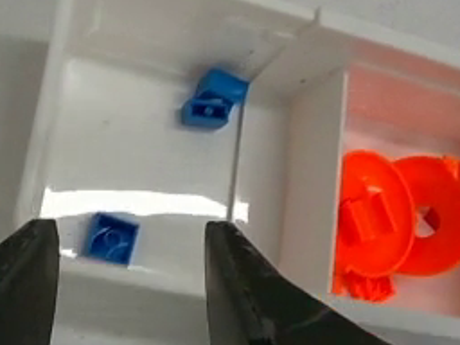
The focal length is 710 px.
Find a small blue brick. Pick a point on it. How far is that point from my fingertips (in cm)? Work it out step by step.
Where the fingertips would meet: pixel (140, 235), depth ~ 14.9 cm
Small blue brick: pixel (221, 85), depth ~ 26.5 cm
Forward = object depth - fingertip depth = 26.5 - 14.9 = 11.6 cm
Right of the fingertips ~ 2.6 cm
Down from the fingertips ~ -4.4 cm
Distance = sqrt(forward**2 + right**2 + down**2) = sqrt(11.6**2 + 2.6**2 + (-4.4)**2) = 12.7 cm
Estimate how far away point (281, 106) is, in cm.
28.6
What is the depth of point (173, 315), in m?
0.258
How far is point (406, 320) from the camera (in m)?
0.215
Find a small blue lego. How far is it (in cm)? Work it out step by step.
Pixel: (110, 239)
Edges: (89, 233), (134, 244)
Apparent size = sqrt((134 - 89)**2 + (244 - 233)**2) = 46 px
True size ~ 1.7 cm
Depth = focal length * true size / apparent size = 710 * 1.7 / 46 = 26.2 cm
